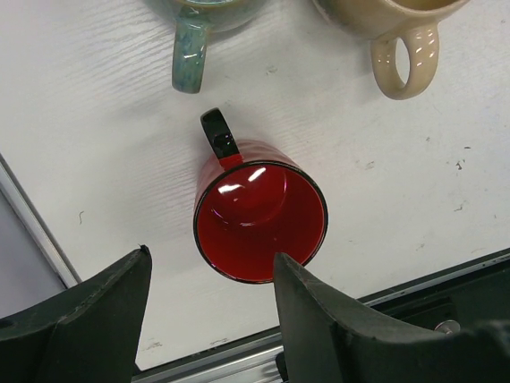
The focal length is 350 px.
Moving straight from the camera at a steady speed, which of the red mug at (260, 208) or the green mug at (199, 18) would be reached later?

the red mug

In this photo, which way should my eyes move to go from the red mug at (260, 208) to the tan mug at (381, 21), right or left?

right

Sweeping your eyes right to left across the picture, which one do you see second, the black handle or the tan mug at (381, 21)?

the black handle

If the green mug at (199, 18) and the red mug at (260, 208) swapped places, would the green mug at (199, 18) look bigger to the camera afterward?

no

